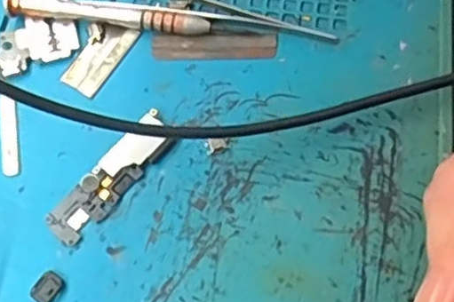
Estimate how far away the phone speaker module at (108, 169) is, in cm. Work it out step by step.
Opposite edges: (162, 122), (57, 236)
Real size ≈ 6.5 cm
Apparent size = √((162 - 57)² + (236 - 122)²) = 155 px
Focal length ≈ 640 px
Depth = focal length · real size / apparent size = 640 · 6.5 / 155 = 26.8 cm
